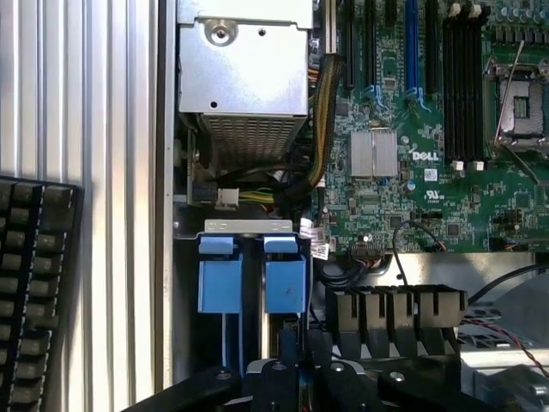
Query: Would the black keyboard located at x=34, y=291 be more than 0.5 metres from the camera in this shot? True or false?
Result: false
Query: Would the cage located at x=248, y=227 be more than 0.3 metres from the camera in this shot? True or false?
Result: false
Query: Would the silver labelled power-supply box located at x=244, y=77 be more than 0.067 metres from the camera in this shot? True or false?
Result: true
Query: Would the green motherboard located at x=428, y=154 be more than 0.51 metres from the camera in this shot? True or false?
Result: false
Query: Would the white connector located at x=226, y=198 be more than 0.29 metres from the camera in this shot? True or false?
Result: false
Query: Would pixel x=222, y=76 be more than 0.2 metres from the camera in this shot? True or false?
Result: false
